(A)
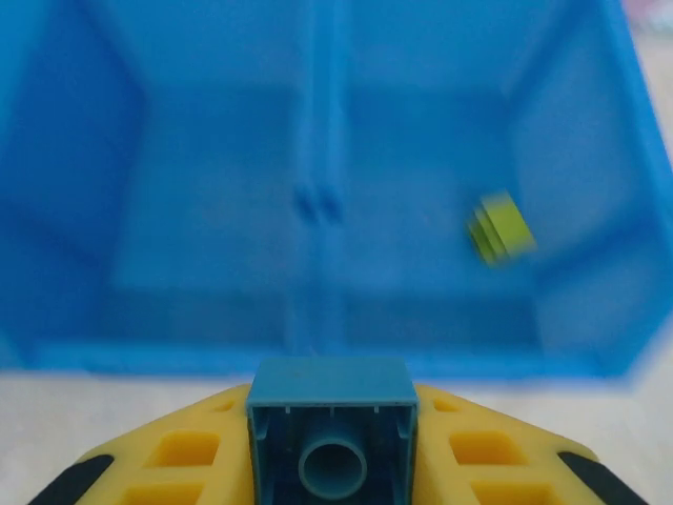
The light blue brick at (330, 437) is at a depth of 0.068 m.
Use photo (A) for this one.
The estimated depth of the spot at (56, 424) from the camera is 0.243 m.
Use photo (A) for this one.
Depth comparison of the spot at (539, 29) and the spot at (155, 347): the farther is the spot at (539, 29).
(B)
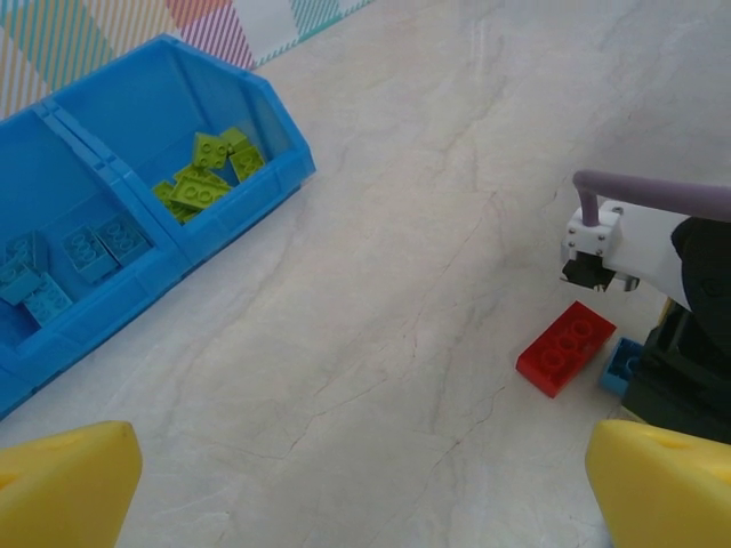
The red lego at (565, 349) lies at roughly 0.308 m from the camera.
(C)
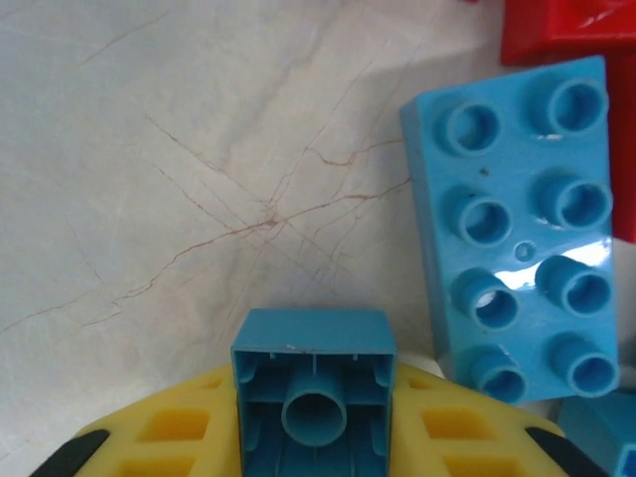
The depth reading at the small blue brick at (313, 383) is 0.076 m.
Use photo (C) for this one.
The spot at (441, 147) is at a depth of 0.068 m.
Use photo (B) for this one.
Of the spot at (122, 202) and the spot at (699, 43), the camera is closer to the spot at (122, 202).
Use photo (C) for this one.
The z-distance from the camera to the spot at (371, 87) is 0.085 m.
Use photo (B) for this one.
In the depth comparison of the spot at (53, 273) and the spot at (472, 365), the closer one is the spot at (472, 365).
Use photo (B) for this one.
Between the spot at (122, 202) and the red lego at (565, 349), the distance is 0.352 m.
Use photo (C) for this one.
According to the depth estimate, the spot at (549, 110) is 0.064 m from the camera.
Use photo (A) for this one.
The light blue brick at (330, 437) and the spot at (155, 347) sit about 0.163 m from each other.
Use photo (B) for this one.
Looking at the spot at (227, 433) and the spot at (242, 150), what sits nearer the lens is the spot at (227, 433).
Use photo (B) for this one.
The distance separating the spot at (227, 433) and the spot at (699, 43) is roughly 0.644 m.
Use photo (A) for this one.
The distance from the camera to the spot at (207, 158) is 0.302 m.
